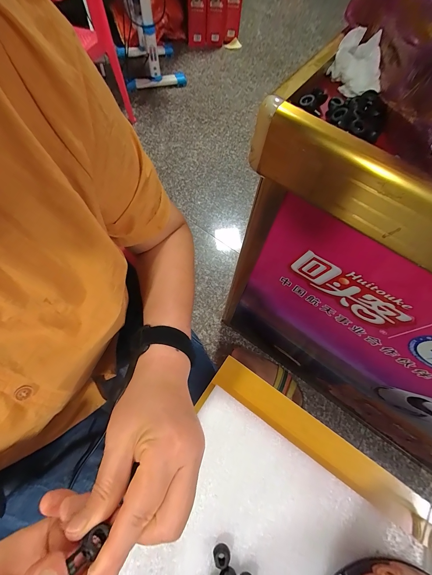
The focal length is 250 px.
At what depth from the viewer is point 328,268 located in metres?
0.336

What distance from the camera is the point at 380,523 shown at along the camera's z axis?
0.266 metres

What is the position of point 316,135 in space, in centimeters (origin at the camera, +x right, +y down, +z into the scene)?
(8.5, -12.8, 20.7)

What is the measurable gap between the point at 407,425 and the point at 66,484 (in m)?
0.655

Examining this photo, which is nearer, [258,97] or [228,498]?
[228,498]

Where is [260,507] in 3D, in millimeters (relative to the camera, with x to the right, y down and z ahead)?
(48, 236, 264)

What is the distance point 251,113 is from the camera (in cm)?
114.8

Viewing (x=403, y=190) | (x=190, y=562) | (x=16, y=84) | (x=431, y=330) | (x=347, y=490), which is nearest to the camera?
(x=16, y=84)

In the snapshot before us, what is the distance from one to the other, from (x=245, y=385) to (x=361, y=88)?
354 mm

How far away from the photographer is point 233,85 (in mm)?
1163

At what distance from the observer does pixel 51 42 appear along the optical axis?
0.147 metres

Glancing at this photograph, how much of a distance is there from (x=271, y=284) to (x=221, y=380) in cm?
20.7

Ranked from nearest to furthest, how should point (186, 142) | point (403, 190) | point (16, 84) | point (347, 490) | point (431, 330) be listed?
point (16, 84)
point (403, 190)
point (347, 490)
point (431, 330)
point (186, 142)

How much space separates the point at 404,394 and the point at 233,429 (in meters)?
0.363

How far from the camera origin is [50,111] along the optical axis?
15.6cm

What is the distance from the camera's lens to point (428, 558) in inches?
10.18

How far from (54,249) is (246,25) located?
5.709 feet

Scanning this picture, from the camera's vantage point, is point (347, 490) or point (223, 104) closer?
point (347, 490)

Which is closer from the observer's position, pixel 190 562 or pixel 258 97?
pixel 190 562

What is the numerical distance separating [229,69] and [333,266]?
139.9 centimetres

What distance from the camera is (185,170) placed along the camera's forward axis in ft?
3.379

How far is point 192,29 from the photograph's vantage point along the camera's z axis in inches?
45.98

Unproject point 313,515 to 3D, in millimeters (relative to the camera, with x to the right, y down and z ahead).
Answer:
(104, 246, 266)
